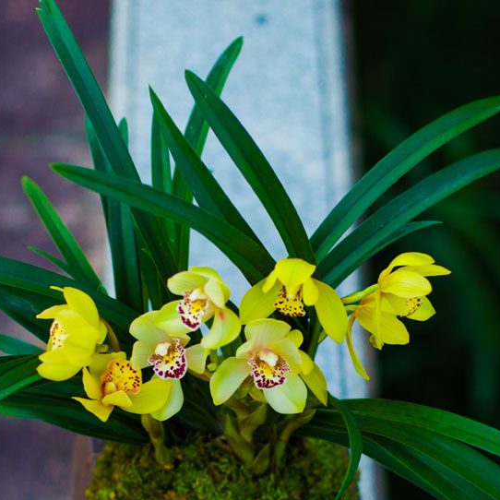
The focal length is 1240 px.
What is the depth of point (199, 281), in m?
0.56
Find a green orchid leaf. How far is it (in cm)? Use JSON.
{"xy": [408, 161], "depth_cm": 59.7}
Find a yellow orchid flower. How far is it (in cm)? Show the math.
Position in the image: (394, 302)
Endpoints: (351, 360), (429, 255)
Apparent size = √((429 - 351)² + (360 - 255)²) = 131 px
Real size ≈ 6.0 cm
Depth = focal length × real size / apparent size = 1240 × 6.0 / 131 = 56.8 cm
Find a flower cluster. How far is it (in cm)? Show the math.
Position in the image: (222, 343)
Endpoints: (40, 371), (430, 304)
Apparent size = √((430 - 40)² + (371 - 304)²) = 396 px
Real size ≈ 18.2 cm
Depth = focal length × real size / apparent size = 1240 × 18.2 / 396 = 57.0 cm
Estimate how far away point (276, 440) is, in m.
0.68
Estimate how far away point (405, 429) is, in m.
0.62
